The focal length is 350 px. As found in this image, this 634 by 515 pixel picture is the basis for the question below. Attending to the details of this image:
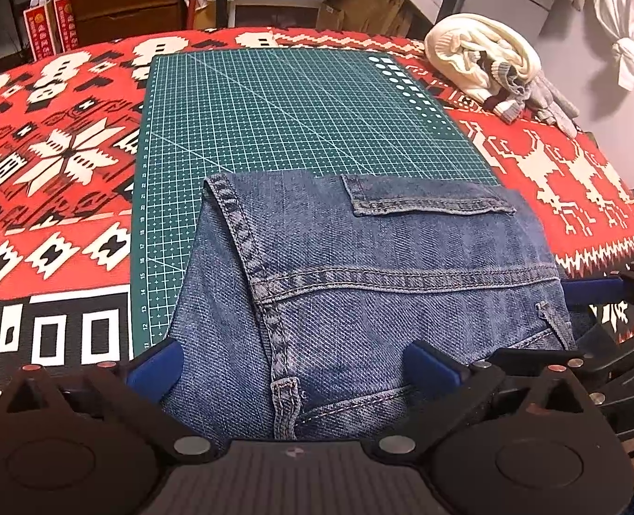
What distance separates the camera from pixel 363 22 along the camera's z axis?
1.182 m

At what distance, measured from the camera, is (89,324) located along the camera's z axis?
15.6 centimetres

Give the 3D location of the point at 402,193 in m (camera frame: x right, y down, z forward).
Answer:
(0.052, -0.038, 0.204)

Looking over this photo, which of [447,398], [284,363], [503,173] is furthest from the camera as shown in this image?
[503,173]

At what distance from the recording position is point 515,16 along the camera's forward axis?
1079 mm

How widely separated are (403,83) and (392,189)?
22.5 centimetres

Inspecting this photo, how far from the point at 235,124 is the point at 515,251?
0.740 feet

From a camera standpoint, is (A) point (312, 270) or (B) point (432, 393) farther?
(A) point (312, 270)

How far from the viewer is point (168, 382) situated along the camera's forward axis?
0.123 metres

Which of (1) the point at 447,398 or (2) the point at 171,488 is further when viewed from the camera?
(1) the point at 447,398

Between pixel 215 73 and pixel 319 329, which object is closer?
pixel 319 329

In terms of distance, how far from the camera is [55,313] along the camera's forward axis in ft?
0.503

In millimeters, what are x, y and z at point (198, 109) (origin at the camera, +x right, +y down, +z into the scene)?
(-99, -127, 266)

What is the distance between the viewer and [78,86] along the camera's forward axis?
0.274m

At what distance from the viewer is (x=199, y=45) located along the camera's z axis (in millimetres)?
351

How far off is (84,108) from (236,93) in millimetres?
149

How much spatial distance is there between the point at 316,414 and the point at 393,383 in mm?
35

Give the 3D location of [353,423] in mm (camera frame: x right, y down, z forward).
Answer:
(15, 65, 126)

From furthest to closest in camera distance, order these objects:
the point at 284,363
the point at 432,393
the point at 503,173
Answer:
the point at 503,173 > the point at 284,363 > the point at 432,393

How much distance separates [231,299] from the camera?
168 mm

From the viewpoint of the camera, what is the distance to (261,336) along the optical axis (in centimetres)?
15.3

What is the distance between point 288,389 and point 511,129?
0.398 metres

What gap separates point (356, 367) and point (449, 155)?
0.231m
